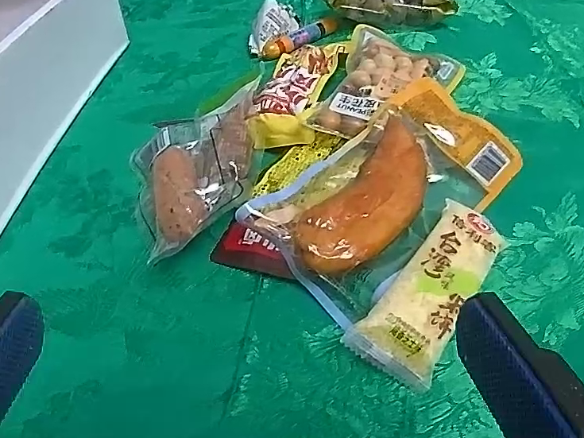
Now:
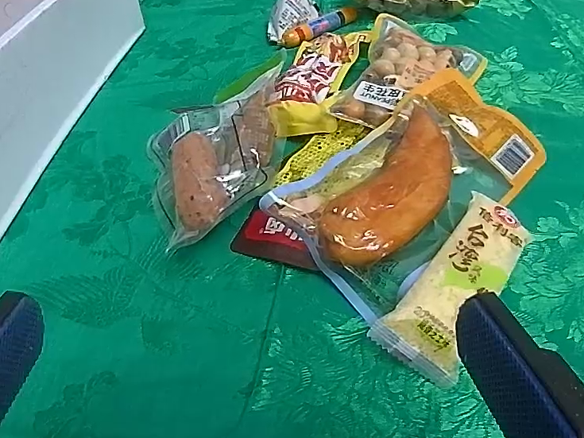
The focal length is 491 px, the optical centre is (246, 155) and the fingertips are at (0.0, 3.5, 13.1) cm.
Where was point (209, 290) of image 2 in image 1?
[189, 301]
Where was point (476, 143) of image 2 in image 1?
[451, 151]
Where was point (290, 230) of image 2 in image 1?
[267, 240]
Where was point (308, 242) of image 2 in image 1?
[285, 252]
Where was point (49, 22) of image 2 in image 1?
[35, 38]
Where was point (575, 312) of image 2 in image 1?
[551, 316]
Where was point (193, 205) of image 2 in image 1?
[173, 217]
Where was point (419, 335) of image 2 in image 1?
[392, 341]
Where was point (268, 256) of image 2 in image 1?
[247, 266]
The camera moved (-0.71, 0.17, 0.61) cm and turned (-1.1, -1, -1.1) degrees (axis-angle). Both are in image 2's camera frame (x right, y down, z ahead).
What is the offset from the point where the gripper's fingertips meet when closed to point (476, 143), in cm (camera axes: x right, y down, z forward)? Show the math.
Match in image 1: (451, 151)
Lens distortion: too large to triangulate
Estimated depth ≈ 24.6 cm
Right of the camera ≈ 12.5 cm
Down from the camera ≈ -0.6 cm
From the fingertips = (right, down, depth) - fingertips = (12.5, -0.6, 24.6) - (0.0, 3.5, 13.1) = (12.5, -4.1, 11.5) cm
Would the fingertips close on that exact spot? no
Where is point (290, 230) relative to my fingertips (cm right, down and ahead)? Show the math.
Match in image 1: (267, 240)
Lens distortion: small
Without the rotation = (267, 240) rotated by (1.1, 1, 1.1) degrees = (274, 231)
Parallax in x = 274 - 290 = -16 px
Pixels from centre = 274 - 246 = 28 px
Depth = (focal length × move right - pixels from centre × move ahead) / parallax = (491 × (-0.71) - 28 × 0.61) / (-16) = (-348.61 - 17.08) / (-16) = -365.69 / (-16) = 22.9 cm
Right of the camera = (x - centre x) × depth / focal length = (290 - 246) × 22.9 / 491 = 2.1 cm
Down from the camera = (y - centre y) × depth / focal length = (230 - 155) × 22.9 / 491 = 3.5 cm
From the fingertips = (right, down, depth) - fingertips = (2.1, 3.5, 22.9) - (0.0, 3.5, 13.1) = (2.1, 0.0, 9.8) cm
Would the fingertips close on that exact spot? no
